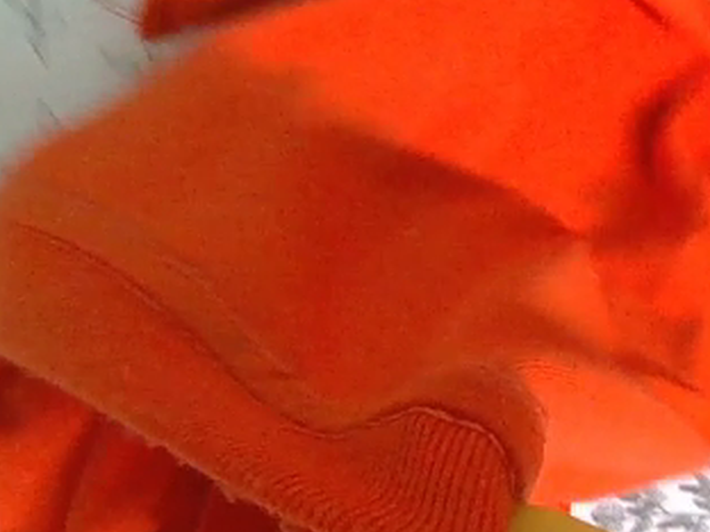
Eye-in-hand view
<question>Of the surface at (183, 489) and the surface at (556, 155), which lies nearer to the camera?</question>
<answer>The surface at (183, 489)</answer>
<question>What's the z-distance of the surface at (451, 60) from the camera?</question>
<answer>0.263m</answer>
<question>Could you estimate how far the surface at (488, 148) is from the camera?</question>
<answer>0.266m</answer>
